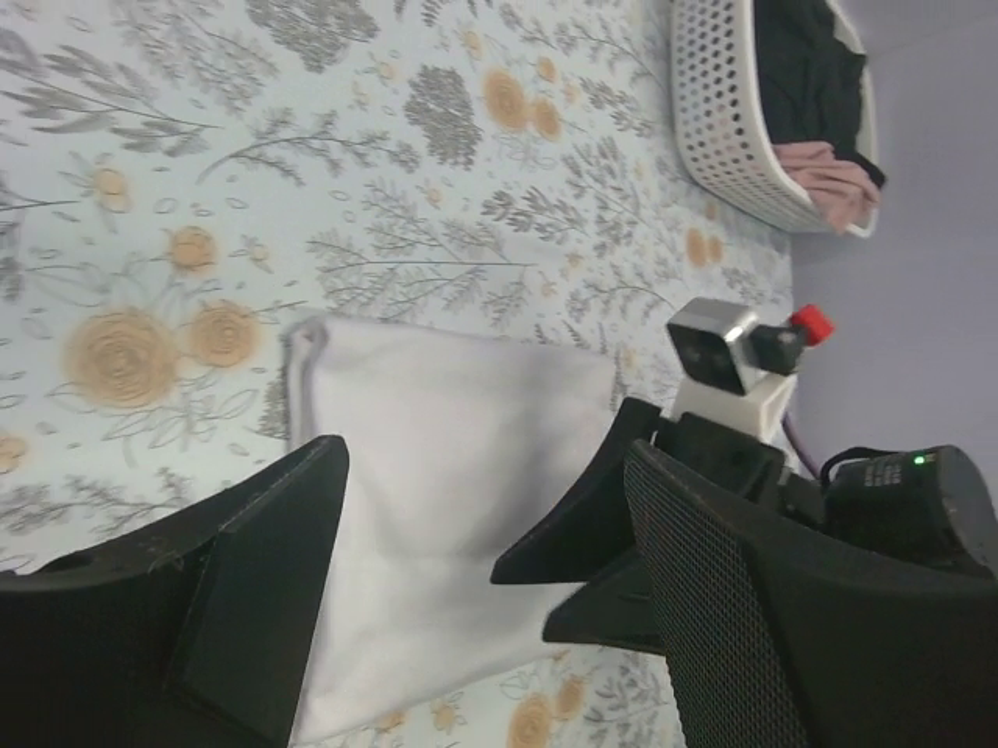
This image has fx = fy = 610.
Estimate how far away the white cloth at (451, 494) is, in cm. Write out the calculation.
Real size ~ 20.5 cm
Endpoints: (451, 334), (451, 689)
Apparent size = 689 - 334 = 355 px
Depth = focal length * real size / apparent size = 610 * 20.5 / 355 = 35.2 cm
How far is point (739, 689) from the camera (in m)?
0.081
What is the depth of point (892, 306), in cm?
70.4
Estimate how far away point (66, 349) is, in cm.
22.9
